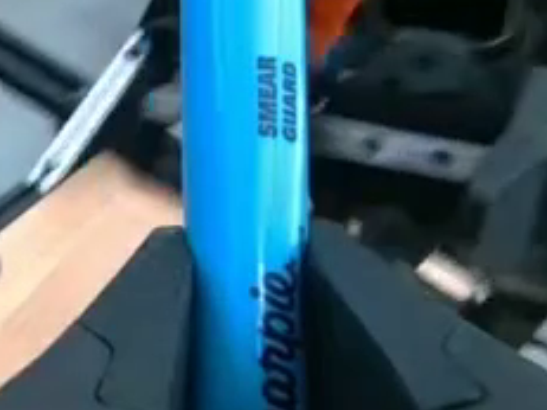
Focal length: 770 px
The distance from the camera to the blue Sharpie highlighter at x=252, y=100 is 0.098 m.
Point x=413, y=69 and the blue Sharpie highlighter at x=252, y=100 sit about 0.144 m from each other.
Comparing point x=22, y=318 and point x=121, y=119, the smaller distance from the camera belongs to point x=22, y=318.
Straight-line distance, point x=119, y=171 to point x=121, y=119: 0.045 m.
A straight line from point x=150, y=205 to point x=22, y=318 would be 0.199 m long.
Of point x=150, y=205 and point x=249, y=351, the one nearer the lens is point x=249, y=351.
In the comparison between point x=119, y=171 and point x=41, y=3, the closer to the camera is point x=119, y=171.
